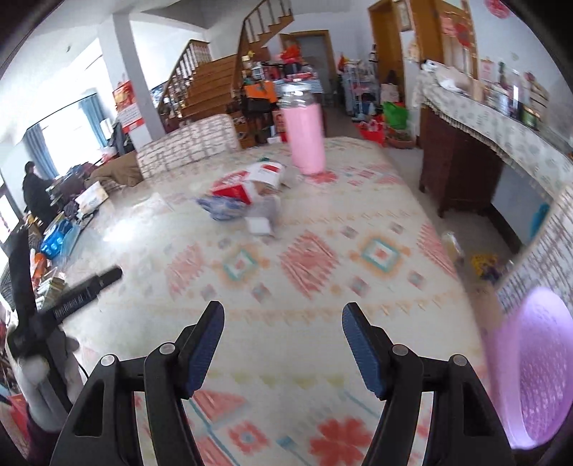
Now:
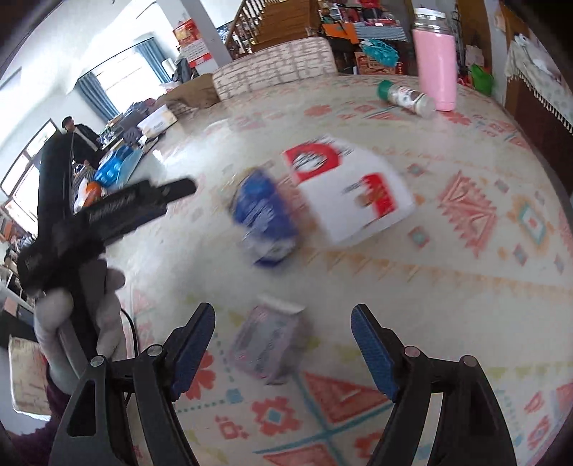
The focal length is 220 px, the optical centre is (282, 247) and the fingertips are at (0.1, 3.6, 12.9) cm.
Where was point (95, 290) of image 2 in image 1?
[59, 354]
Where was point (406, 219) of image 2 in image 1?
[252, 281]
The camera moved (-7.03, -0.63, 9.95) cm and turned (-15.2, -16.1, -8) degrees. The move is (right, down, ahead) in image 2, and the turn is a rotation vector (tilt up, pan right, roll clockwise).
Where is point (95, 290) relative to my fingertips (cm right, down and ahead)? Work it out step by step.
In image 1: (59, 354)
Lens distortion: too large to triangulate
Estimated depth ≈ 12.4 cm
Right of the camera ≈ -14.8 cm
Down from the camera ≈ 3.4 cm
From the fingertips = (right, down, depth) - fingertips = (-14.8, 3.4, 12.4) - (0.1, 3.6, 12.9) = (-14.9, -0.2, -0.5) cm
Between the fingers? no
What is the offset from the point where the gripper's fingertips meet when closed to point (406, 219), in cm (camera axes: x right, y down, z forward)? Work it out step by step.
In image 1: (252, 281)
Lens distortion: too large to triangulate
Estimated depth ≈ 17.4 cm
Right of the camera ≈ 11.1 cm
Down from the camera ≈ -2.5 cm
From the fingertips = (right, down, depth) - fingertips = (11.1, -2.5, 17.4) - (0.1, 3.6, 12.9) = (11.0, -6.1, 4.5) cm
Between the fingers? no
